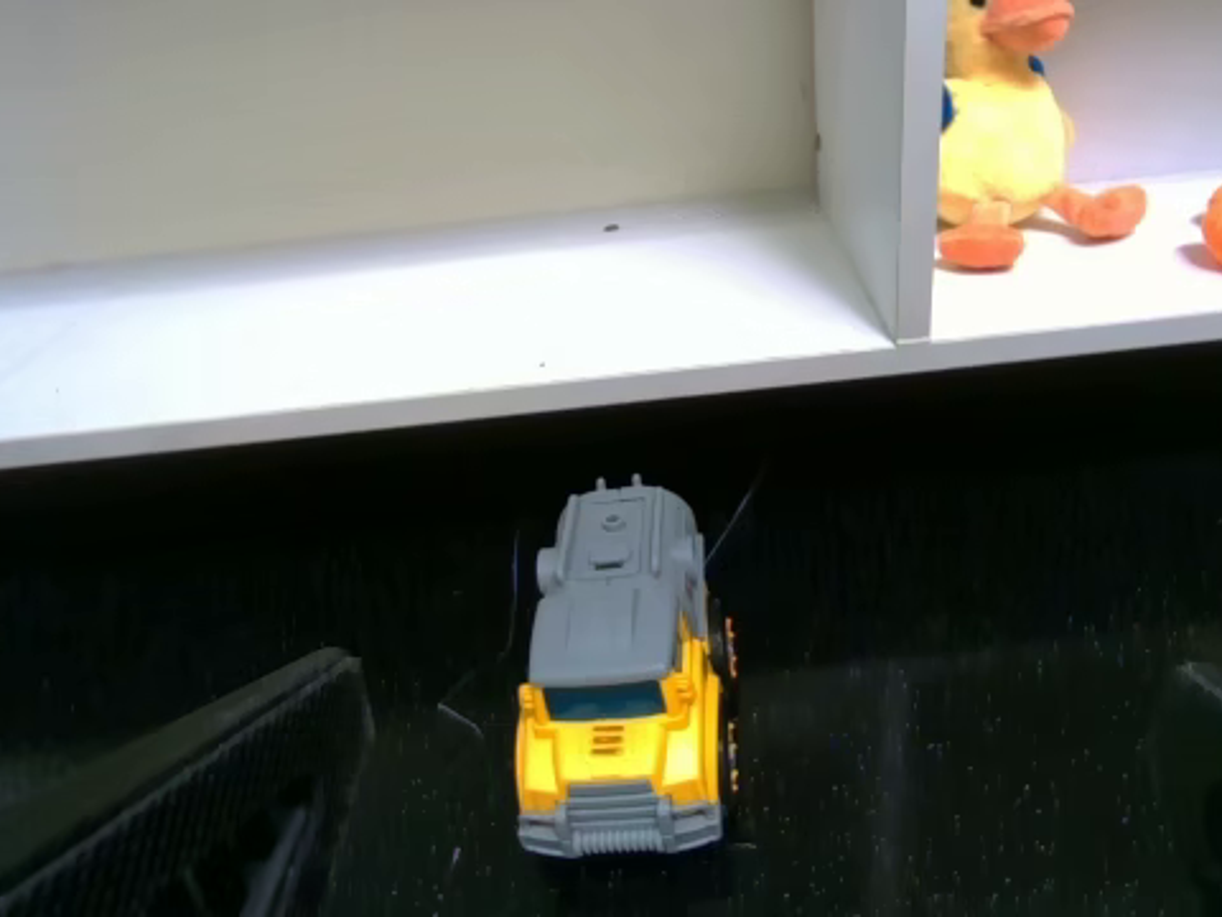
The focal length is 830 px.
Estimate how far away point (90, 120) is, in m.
0.42
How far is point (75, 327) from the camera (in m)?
0.38
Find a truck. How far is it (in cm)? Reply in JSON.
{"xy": [630, 737], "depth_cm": 22.6}
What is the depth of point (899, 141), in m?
0.28
